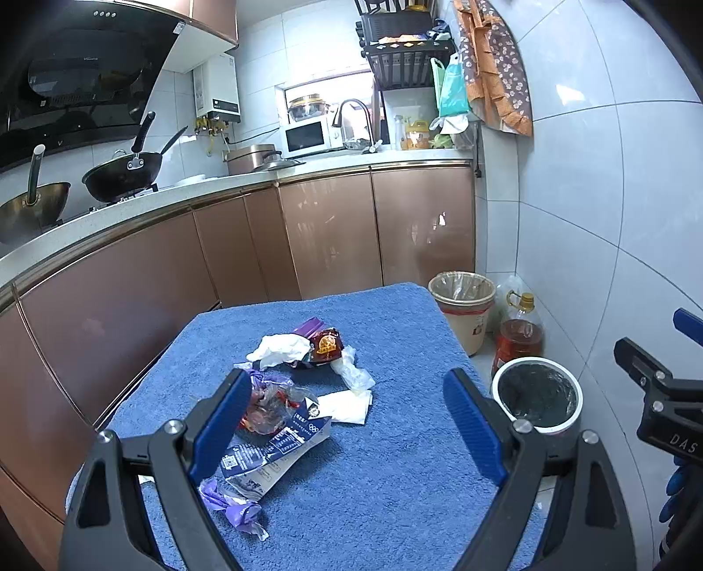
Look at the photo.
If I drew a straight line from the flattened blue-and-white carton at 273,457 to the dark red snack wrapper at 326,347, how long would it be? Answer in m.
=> 0.184
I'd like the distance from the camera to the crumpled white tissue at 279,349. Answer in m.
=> 0.396
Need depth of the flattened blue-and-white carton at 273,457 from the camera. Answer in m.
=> 0.220
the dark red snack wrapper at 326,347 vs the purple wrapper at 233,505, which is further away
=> dark red snack wrapper
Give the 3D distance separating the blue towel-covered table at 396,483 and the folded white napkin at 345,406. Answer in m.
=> 0.118
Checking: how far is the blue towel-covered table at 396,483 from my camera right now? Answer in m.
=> 0.220
